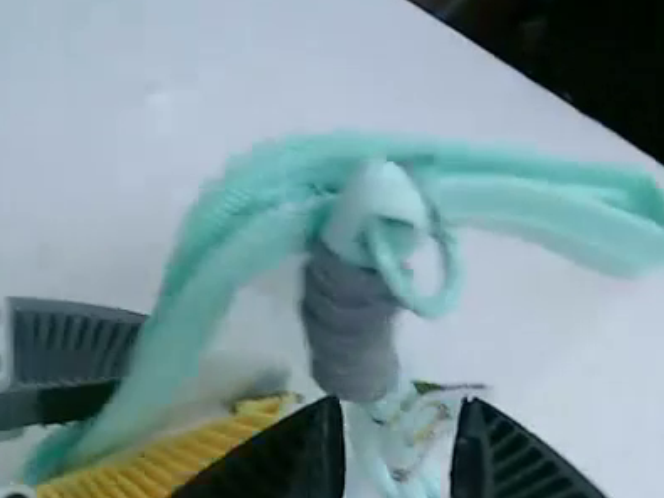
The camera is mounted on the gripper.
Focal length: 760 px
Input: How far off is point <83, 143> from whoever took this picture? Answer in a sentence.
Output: The depth of point <83, 143> is 42.0cm.
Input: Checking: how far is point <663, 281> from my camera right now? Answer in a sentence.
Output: Point <663, 281> sits 41.0cm from the camera.
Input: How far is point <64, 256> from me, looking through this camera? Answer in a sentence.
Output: Point <64, 256> lies at roughly 37.7cm from the camera.
